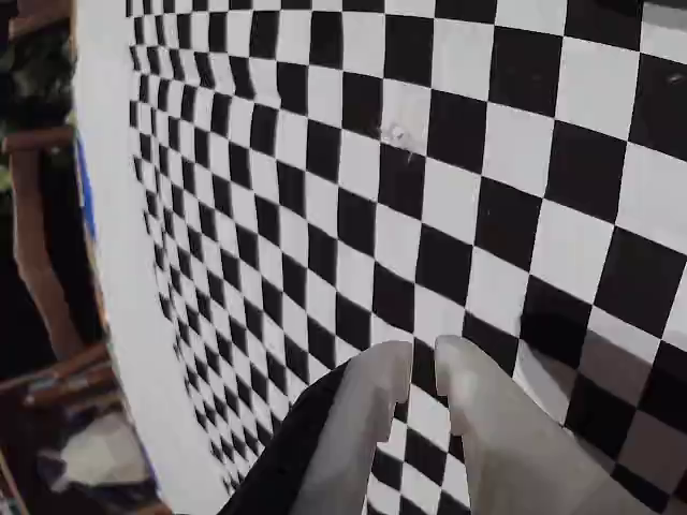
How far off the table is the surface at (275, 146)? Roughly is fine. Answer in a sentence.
Relative to the table, the height of the surface at (275, 146) is 0 cm.
